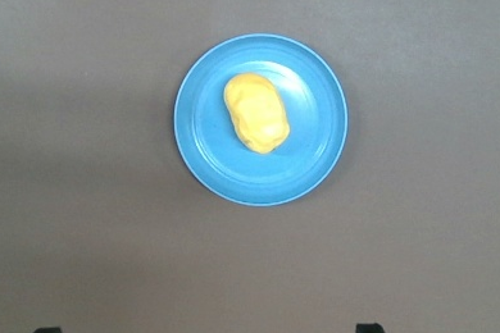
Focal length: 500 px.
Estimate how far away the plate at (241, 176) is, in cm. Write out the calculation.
Real size ≈ 20.0 cm
Edges: (260, 33), (260, 205)
Apparent size = 205 − 33 = 172 px
Depth = focal length × real size ÷ apparent size = 500 × 20.0 ÷ 172 = 58.1 cm
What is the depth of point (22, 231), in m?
0.64
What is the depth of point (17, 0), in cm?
58.1
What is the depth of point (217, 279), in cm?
63.0
